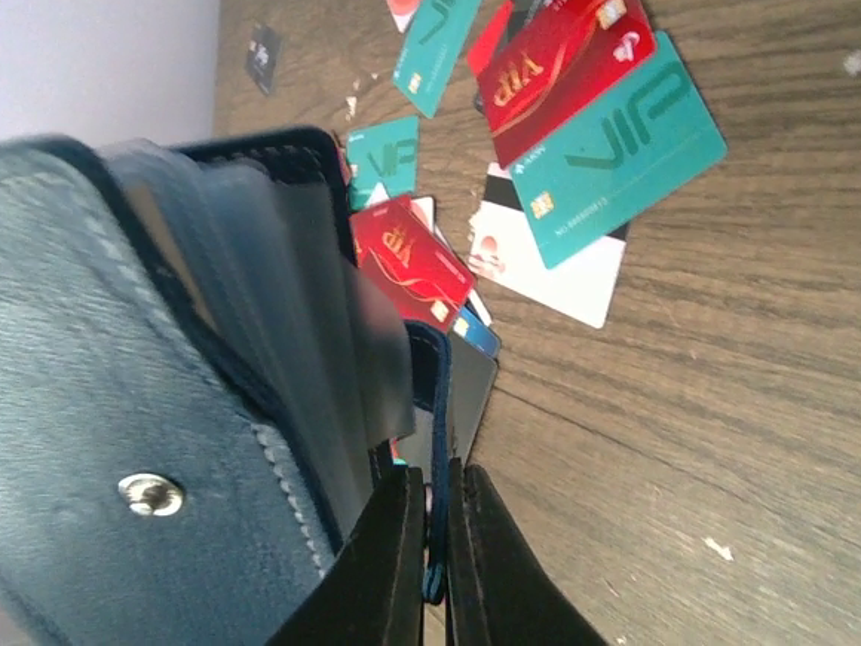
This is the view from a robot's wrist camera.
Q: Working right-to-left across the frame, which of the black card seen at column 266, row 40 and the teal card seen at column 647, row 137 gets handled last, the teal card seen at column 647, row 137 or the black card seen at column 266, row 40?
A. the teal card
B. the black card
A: B
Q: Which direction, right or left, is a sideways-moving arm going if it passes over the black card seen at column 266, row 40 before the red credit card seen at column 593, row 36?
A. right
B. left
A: A
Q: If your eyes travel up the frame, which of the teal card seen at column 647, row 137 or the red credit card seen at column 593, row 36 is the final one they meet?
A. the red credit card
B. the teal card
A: A
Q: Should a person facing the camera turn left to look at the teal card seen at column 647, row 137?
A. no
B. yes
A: B
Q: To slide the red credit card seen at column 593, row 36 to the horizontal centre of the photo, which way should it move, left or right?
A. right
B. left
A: B
